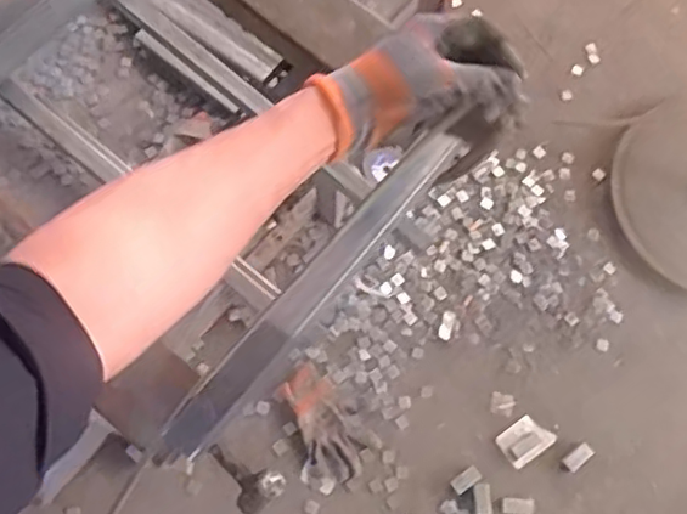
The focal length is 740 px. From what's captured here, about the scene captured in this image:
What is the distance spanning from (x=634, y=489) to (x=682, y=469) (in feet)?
0.358

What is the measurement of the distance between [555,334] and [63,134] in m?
1.108

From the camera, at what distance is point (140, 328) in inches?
16.88

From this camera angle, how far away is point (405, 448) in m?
1.438

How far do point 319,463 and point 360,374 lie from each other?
0.188 metres

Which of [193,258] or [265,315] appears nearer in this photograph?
[193,258]

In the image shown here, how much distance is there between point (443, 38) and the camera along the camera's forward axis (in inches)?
21.41

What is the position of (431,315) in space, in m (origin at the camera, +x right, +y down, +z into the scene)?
(0.179, 0.119, 1.511)

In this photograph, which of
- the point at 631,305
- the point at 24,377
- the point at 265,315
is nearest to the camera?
the point at 24,377

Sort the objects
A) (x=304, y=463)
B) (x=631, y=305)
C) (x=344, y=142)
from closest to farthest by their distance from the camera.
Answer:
1. (x=344, y=142)
2. (x=304, y=463)
3. (x=631, y=305)

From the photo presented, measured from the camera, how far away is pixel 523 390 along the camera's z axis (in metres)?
1.476

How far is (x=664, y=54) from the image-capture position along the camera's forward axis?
1751mm

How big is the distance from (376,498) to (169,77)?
3.317 feet

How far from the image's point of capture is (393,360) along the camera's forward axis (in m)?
1.484

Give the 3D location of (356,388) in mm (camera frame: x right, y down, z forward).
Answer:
(26, 259, 1461)

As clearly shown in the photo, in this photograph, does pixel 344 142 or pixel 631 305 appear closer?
pixel 344 142

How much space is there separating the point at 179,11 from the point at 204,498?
1064 millimetres

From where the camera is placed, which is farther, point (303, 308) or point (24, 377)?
point (303, 308)

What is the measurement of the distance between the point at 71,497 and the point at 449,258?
2.837 ft

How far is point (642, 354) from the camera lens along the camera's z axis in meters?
1.525

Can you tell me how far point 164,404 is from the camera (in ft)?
2.061

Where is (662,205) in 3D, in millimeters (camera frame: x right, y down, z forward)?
(689, -110, 1601)

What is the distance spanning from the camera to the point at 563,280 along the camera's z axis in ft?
5.058
